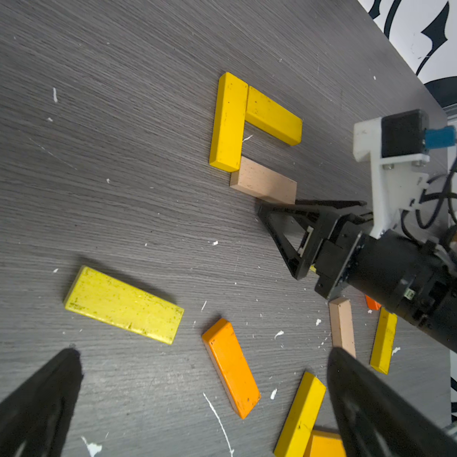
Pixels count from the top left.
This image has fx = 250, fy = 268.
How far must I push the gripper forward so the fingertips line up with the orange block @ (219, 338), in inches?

3.9 inches

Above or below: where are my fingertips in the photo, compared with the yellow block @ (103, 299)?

below

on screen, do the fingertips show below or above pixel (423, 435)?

above

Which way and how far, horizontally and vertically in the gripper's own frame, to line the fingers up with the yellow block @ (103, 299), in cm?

6.7 centimetres left, 4.1 centimetres down

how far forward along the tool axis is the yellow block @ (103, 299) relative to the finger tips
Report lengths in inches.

3.0 inches

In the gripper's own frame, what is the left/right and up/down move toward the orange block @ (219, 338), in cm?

2.1 centimetres right, 10.7 centimetres down

